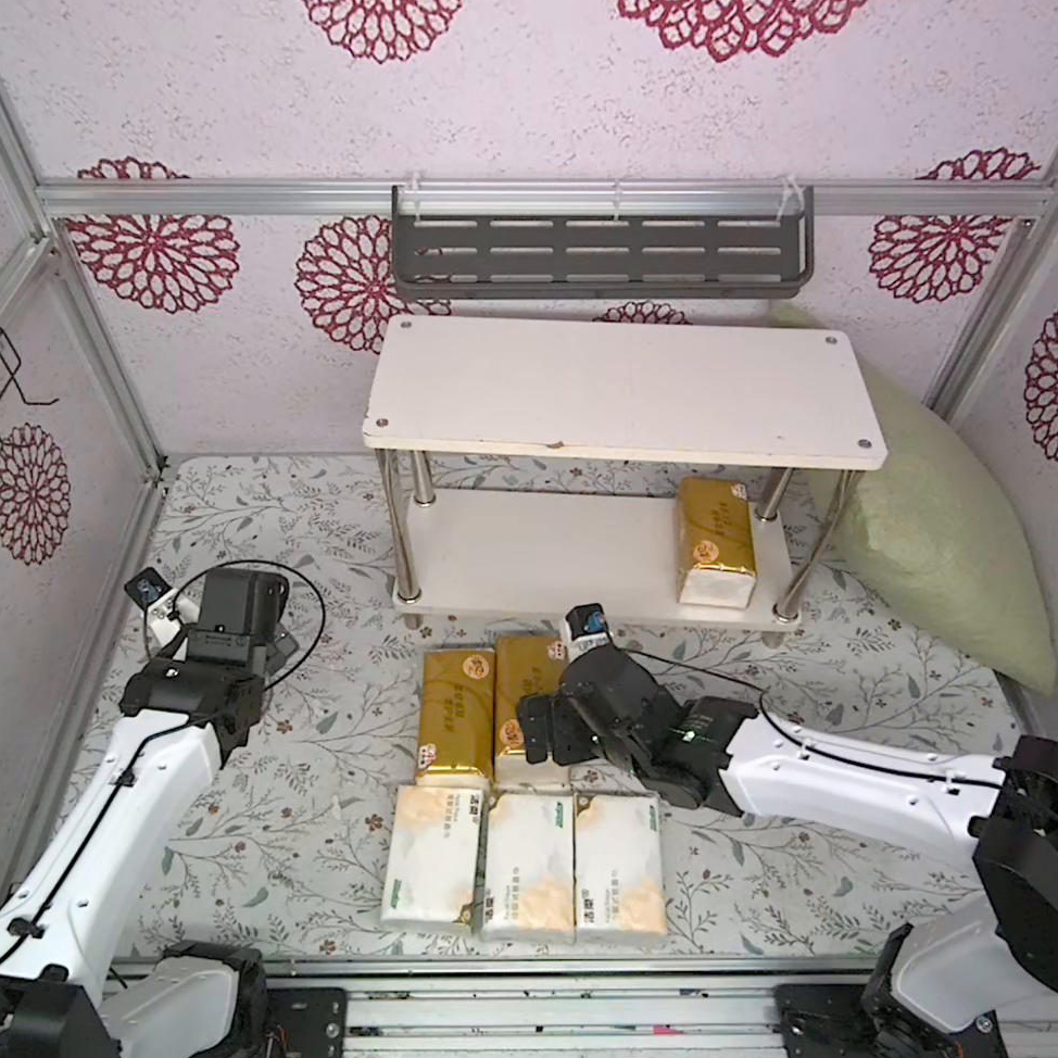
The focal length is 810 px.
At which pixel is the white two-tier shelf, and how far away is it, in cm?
(795, 393), 81.3 cm
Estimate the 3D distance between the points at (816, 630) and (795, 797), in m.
0.526
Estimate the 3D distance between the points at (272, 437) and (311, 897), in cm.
69.3
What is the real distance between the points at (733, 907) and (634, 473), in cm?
62.1
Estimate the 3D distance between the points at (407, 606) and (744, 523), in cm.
42.7
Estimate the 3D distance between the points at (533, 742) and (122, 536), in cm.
76.9
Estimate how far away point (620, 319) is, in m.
1.114
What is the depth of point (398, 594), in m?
0.999
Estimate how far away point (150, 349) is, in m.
1.130
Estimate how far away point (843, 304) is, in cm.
110.4
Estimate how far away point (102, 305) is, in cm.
107.3
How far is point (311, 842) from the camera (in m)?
0.875
